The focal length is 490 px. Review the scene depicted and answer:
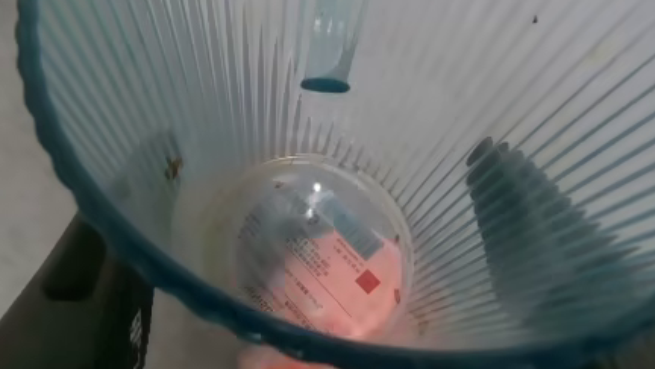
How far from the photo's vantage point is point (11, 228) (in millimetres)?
250

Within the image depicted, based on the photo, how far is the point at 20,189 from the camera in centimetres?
25.9

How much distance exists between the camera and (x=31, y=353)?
0.067 metres

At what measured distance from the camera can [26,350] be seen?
0.220ft

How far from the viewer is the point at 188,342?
0.282m

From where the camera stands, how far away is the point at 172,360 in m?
0.273
